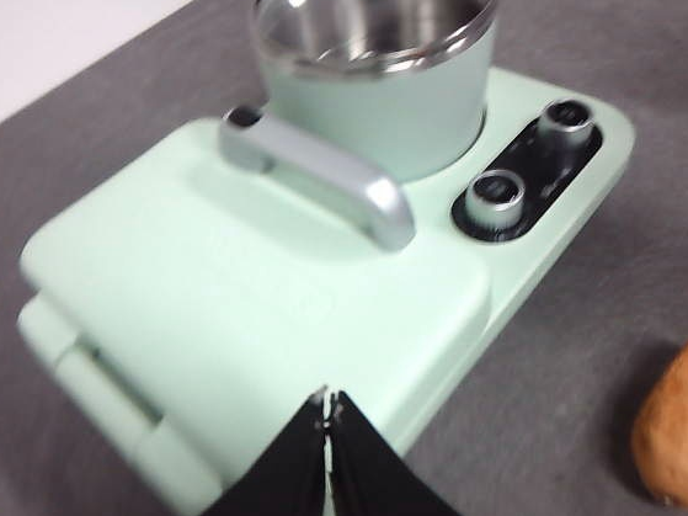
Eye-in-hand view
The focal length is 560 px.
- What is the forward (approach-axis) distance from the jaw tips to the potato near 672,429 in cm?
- The potato near 672,429 is 12.2 centimeters ahead.
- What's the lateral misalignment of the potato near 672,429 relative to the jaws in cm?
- I'd say 16.4 centimeters right.
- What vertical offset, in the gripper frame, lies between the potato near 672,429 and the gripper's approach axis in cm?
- 9.2 centimeters down in the tool frame.
